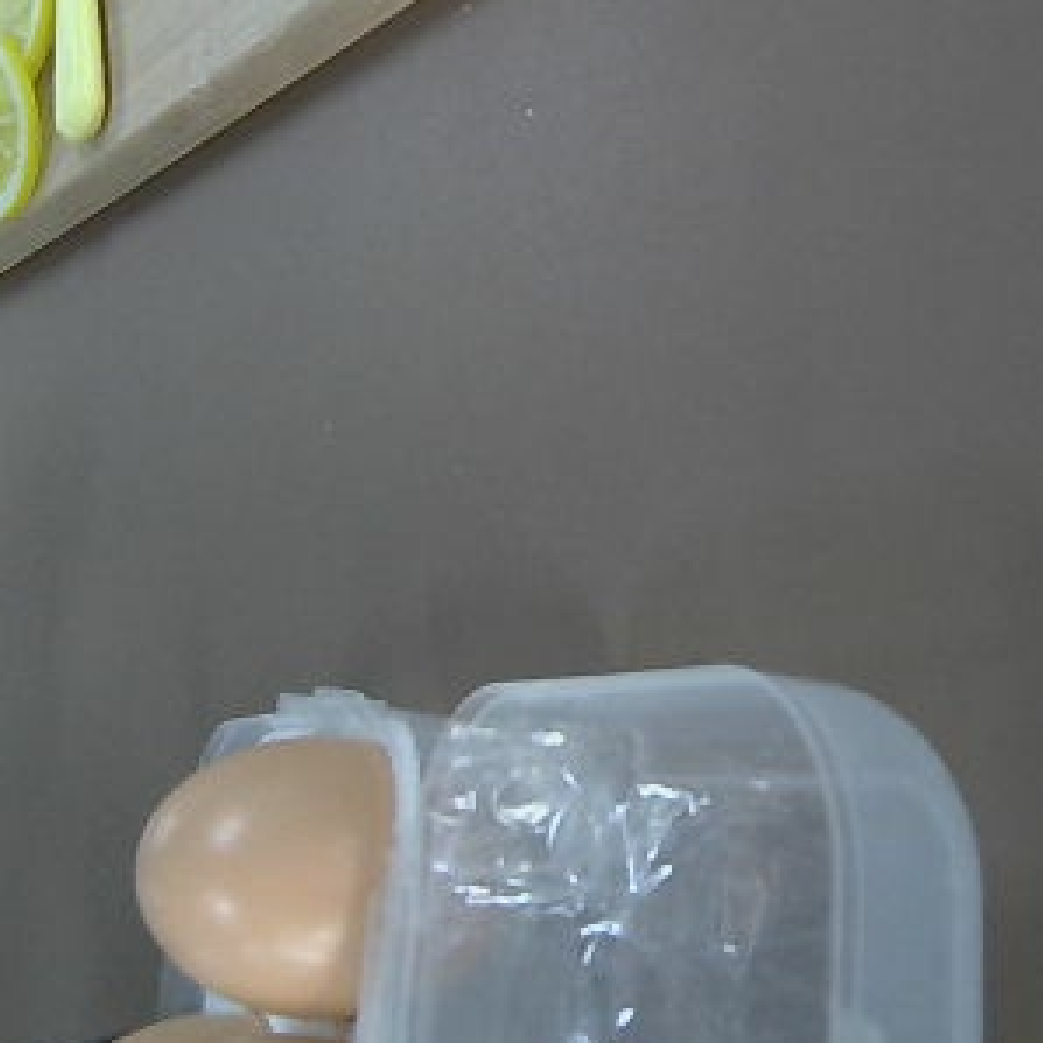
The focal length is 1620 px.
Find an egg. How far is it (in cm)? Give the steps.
Pixel: (260, 862)
Endpoints: (231, 1000), (286, 743)
Apparent size = √((286 − 231)² + (1000 − 743)²) = 263 px
Actual size ≈ 3.6 cm
Distance = focal length × actual size ÷ apparent size = 1620 × 3.6 ÷ 263 = 22.2 cm
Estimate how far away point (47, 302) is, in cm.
51.3
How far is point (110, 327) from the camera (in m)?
0.475
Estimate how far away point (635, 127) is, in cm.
31.4
